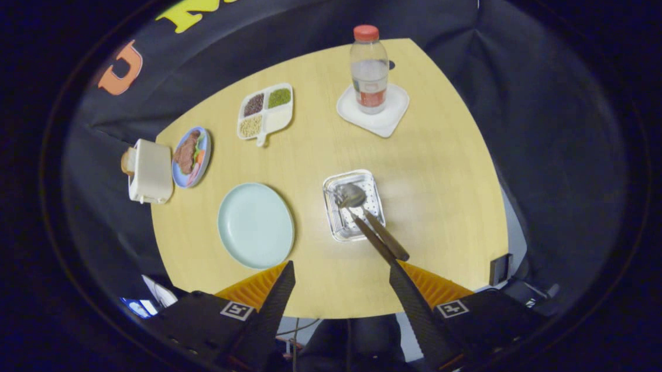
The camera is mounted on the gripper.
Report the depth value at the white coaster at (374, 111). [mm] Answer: 338
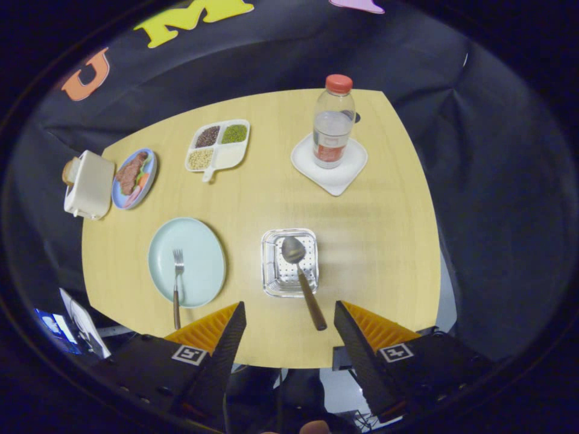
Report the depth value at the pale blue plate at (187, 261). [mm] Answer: 353
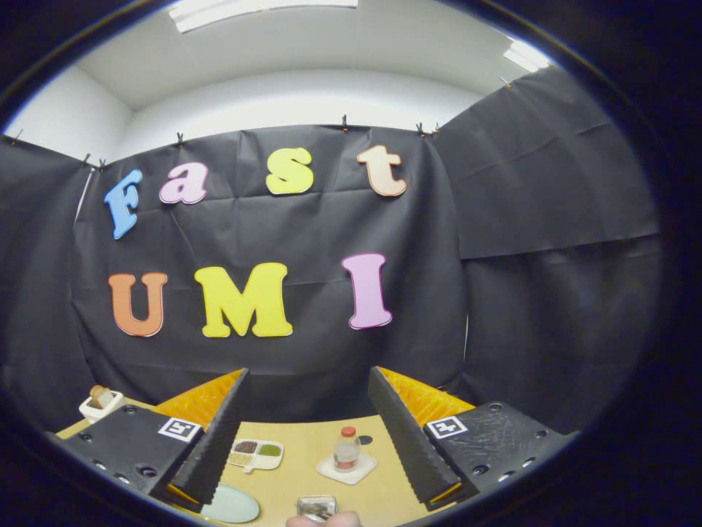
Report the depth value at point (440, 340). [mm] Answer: 877
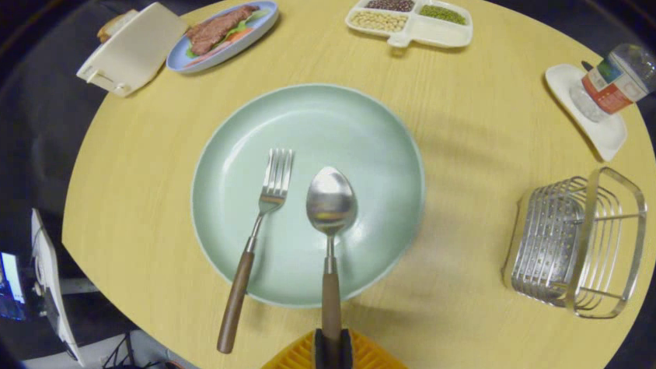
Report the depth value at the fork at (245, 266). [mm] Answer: 176
